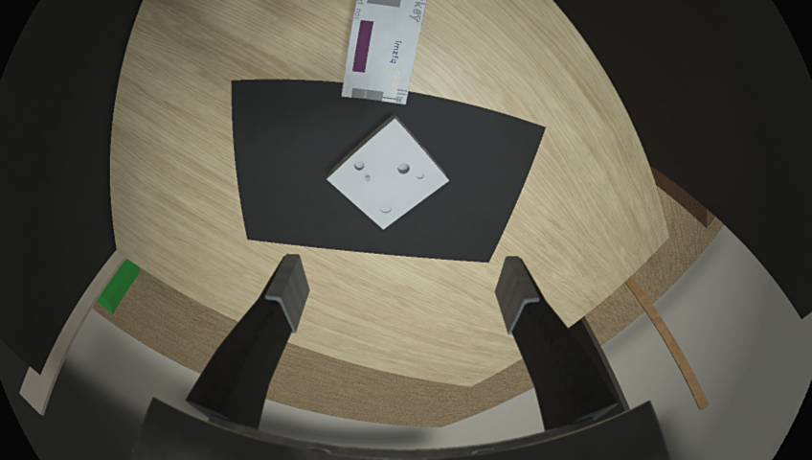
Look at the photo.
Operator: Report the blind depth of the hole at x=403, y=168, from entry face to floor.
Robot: About 1.4 cm
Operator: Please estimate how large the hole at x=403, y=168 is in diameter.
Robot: About 1.6 cm
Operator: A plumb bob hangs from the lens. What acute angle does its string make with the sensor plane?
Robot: About 53°
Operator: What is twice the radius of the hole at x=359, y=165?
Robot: About 1.4 cm
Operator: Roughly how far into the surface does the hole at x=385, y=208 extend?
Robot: About 0.3 cm
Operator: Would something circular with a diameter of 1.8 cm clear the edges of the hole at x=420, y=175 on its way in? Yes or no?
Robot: No
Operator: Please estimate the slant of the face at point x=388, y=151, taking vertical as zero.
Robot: About 90°
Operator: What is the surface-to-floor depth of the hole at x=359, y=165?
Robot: About 1.0 cm
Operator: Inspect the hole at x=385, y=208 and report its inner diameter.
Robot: About 1.7 cm
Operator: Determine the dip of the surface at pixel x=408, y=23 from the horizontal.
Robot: About 0°
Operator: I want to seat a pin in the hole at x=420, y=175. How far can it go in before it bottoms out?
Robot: About 0.4 cm
